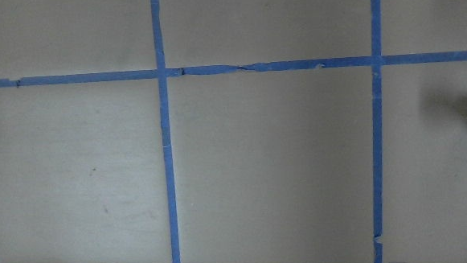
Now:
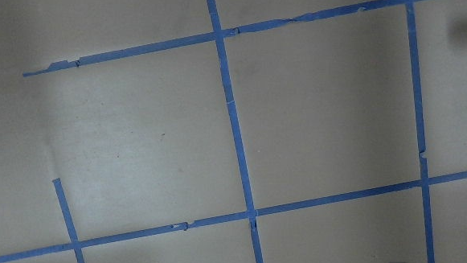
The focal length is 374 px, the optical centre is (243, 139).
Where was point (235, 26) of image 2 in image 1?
[180, 67]
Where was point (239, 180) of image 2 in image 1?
[168, 232]
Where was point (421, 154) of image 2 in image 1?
[376, 239]
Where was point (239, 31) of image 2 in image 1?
[183, 72]
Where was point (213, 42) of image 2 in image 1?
[155, 80]
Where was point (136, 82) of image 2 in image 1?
[73, 111]
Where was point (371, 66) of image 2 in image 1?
[326, 130]
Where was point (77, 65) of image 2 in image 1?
[17, 85]
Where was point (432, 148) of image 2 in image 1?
[389, 233]
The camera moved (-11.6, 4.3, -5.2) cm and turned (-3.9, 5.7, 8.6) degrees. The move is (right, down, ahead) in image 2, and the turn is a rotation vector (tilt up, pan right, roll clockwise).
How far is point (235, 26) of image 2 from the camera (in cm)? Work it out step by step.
Match in image 1: (180, 67)
Lens distortion: small
Corrected for the turn = (180, 67) rotated by (3.9, -5.7, -8.6) degrees = (127, 52)
Disparity in x = 127 − 235 = -108 px
Pixels from centre = 127 − 243 = -116 px
Depth = (focal length × move right − pixels from centre × move ahead) ÷ disparity = (374 × (-11.6) − (-116) × (-5.2)) ÷ (-108) = (-4338.4 − 603.2) ÷ (-108) = -4941.6 ÷ (-108) = 45.8 cm
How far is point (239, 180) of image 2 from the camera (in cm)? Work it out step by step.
Match in image 1: (168, 232)
Lens distortion: small
Corrected for the turn = (168, 232) rotated by (3.9, -5.7, -8.6) degrees = (143, 220)
Disparity in x = 143 − 239 = -96 px
Pixels from centre = 143 − 243 = -100 px
Depth = (focal length × move right − pixels from centre × move ahead) ÷ disparity = (374 × (-11.6) − (-100) × (-5.2)) ÷ (-96) = (-4338.4 − 520) ÷ (-96) = -4858.4 ÷ (-96) = 50.6 cm
